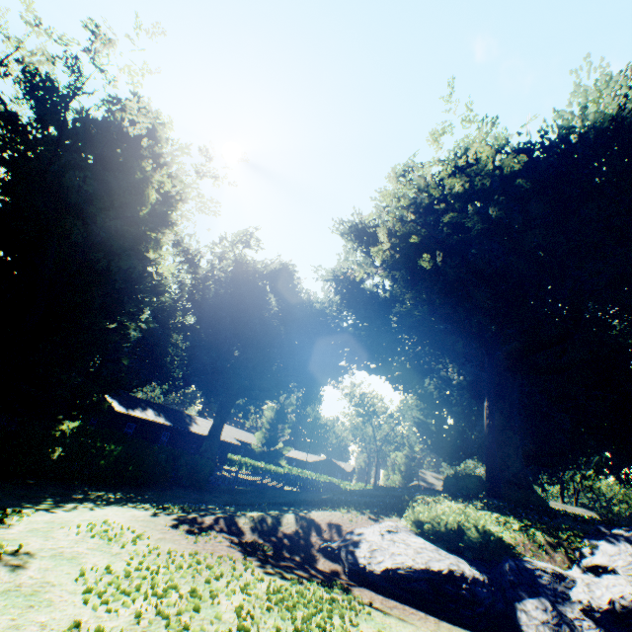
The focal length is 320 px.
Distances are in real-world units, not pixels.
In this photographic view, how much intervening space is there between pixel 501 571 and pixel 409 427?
30.7 m

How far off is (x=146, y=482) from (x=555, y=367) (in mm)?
30284

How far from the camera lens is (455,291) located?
21.0 meters

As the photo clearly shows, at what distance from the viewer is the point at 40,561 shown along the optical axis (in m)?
5.01

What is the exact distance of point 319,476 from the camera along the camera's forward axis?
70125mm

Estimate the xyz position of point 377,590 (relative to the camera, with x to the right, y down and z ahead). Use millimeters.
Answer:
(1542, 6846, 7895)

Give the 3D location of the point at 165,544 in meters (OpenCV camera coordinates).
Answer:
(-3.40, 5.15, 7.12)

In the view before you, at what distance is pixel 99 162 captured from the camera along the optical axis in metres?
18.4

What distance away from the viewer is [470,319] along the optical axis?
24.9 m

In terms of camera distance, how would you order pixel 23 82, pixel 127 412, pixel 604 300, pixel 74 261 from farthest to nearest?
1. pixel 127 412
2. pixel 604 300
3. pixel 74 261
4. pixel 23 82

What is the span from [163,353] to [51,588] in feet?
113

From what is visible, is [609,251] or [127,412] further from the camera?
[127,412]

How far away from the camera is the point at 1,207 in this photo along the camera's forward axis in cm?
1788

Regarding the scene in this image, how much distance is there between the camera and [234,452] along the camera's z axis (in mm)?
61719

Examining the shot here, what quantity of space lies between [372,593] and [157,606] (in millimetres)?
5287

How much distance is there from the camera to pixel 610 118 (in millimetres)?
17609

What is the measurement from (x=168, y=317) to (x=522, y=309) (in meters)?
35.3

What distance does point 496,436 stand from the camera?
2391cm

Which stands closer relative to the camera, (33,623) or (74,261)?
(33,623)

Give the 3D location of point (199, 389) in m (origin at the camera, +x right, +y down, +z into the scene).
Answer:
(-12.84, 8.14, 34.97)

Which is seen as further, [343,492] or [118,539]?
[343,492]

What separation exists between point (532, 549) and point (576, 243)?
2103cm

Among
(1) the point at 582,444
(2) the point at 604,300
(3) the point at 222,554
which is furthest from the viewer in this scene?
(1) the point at 582,444
